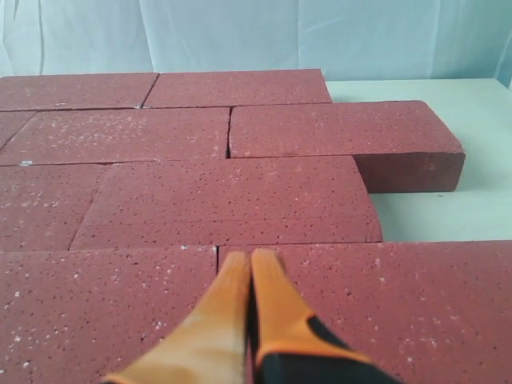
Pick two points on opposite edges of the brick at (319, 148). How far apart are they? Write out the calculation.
Real size ≈ 23.2 cm
Edge pixels: (230, 150), (460, 145)
Apparent size = √((460 - 230)² + (150 - 145)²) = 230 px
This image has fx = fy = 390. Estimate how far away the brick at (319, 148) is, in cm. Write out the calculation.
Depth = focal length · real size / apparent size = 390 · 23.2 / 230 = 39.3 cm
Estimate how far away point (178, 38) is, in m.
0.675
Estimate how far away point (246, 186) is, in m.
0.354
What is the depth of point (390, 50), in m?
0.668
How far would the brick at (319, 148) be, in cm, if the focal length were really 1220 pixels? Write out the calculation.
Depth = focal length · real size / apparent size = 1220 · 23.2 / 230 = 123.1 cm
